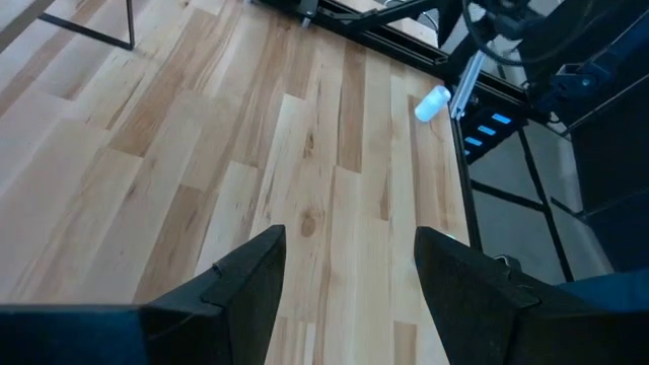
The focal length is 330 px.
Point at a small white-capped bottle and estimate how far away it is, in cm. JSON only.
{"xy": [438, 97], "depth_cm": 55.1}
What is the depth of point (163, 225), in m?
0.34
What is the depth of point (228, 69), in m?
0.47
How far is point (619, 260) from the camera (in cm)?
189.1
